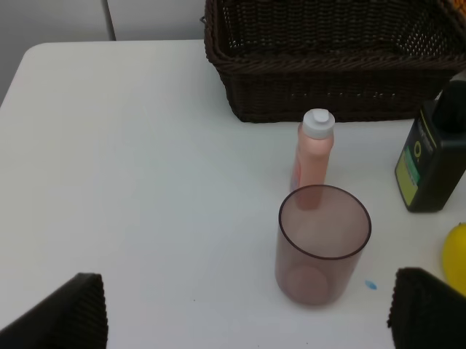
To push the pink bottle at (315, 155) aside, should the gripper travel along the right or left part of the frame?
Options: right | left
right

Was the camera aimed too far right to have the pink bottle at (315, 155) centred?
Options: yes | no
no

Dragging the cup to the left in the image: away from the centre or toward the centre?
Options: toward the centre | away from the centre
toward the centre

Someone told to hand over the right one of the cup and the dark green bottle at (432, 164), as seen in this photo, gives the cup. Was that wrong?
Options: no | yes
yes

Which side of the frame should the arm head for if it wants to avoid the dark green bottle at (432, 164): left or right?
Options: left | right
left

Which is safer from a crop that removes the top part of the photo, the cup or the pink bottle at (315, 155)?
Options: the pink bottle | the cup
the cup

